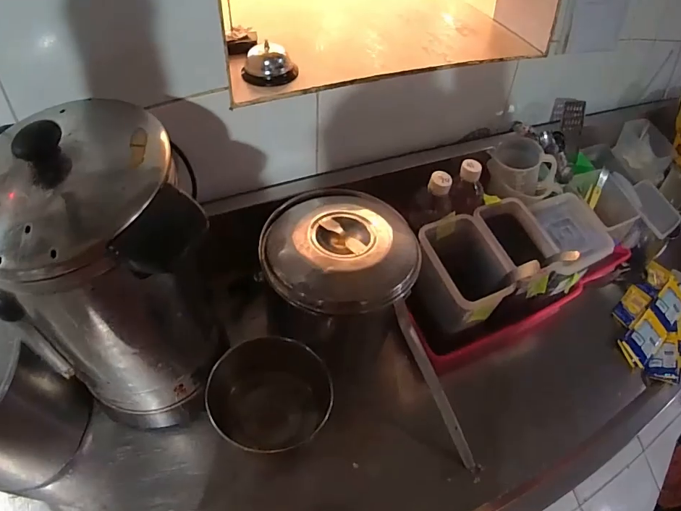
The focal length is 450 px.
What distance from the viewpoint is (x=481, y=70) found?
0.691 metres

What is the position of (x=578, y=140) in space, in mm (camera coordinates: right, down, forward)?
(525, -229, 844)

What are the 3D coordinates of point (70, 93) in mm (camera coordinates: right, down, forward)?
(-316, -193, 435)

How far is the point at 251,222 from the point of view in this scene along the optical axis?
0.761 m

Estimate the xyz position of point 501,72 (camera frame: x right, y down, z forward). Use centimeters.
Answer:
(30.2, -31.4, 71.6)

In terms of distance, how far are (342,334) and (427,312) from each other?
5.72 inches

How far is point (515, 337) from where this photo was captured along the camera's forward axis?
0.713m

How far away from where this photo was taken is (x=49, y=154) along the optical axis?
0.296m

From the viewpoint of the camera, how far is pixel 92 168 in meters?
0.417

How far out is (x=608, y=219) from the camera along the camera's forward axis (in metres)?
0.837

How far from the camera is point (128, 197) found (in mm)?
321

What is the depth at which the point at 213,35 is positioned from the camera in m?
0.463

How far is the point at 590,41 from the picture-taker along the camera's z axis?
73.8 cm
